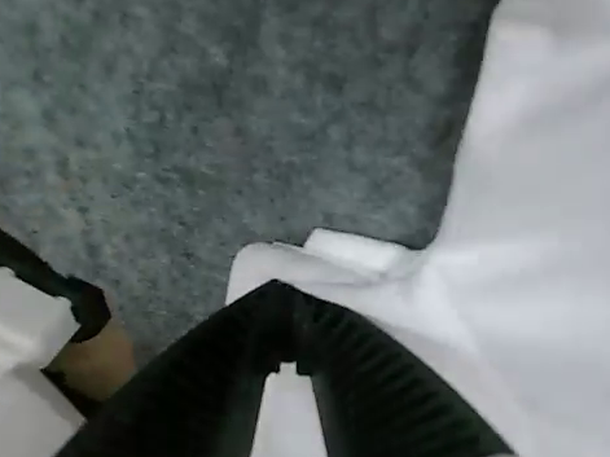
1. The spot at (140, 184) closer than 5 centimetres to the lens?
No.
2. Range to the spot at (354, 115) (centimeters)? Digits only.
10.4
3. Which is nearer in depth, the spot at (106, 361) or the spot at (418, 297)?
spot at (418, 297)
4. Can you tell how far the spot at (412, 149) is from the camera (centimeters)? Digits only.
10.4
5. How far away does the spot at (315, 89) sit from the point where this was shot (centimeters)? Digits only.
10.3
